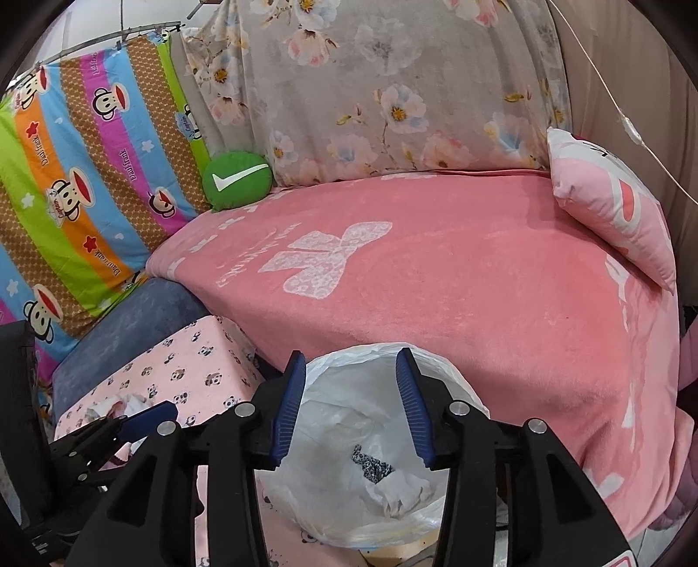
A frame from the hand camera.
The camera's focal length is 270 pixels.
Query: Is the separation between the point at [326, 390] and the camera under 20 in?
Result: yes
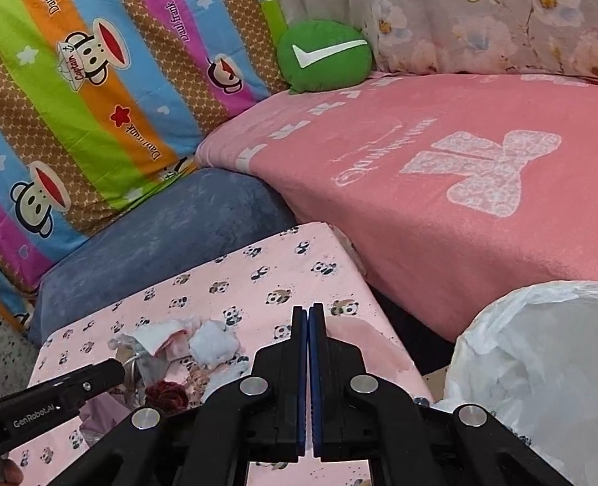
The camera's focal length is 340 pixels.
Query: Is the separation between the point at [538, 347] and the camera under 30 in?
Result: yes
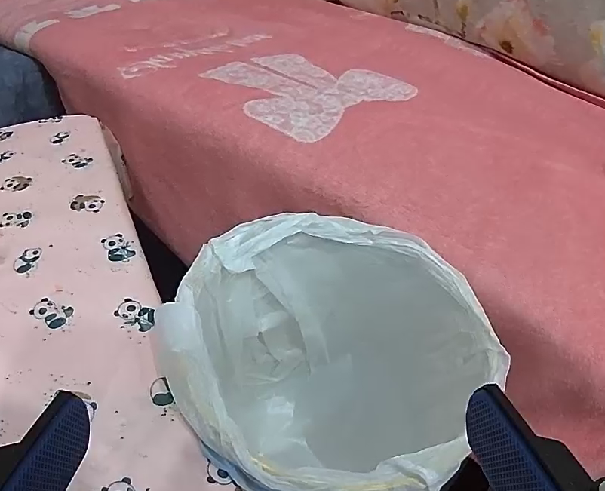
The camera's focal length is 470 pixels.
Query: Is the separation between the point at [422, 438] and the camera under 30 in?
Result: yes
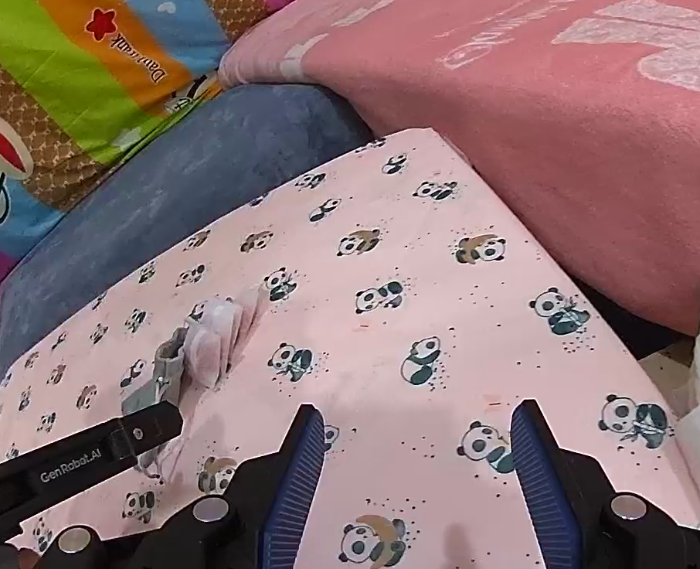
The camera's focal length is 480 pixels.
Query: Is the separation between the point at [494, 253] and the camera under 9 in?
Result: no
